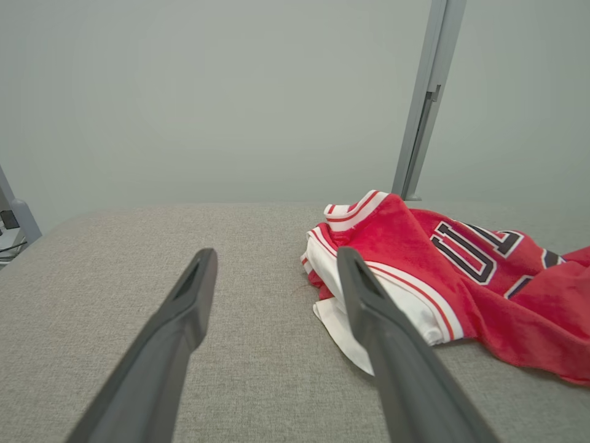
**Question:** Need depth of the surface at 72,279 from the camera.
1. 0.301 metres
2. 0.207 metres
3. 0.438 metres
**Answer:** 1. 0.301 metres

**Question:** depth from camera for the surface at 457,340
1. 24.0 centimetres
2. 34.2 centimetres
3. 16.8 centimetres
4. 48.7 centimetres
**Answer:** 1. 24.0 centimetres

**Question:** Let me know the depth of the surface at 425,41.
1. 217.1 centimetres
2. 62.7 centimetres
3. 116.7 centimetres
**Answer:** 2. 62.7 centimetres

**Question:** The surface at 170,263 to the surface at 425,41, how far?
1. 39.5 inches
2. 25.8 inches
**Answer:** 2. 25.8 inches

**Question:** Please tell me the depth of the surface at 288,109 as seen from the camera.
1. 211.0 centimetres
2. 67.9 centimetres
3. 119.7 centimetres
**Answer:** 2. 67.9 centimetres

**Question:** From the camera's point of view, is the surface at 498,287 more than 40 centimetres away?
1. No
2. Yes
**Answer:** 1. No

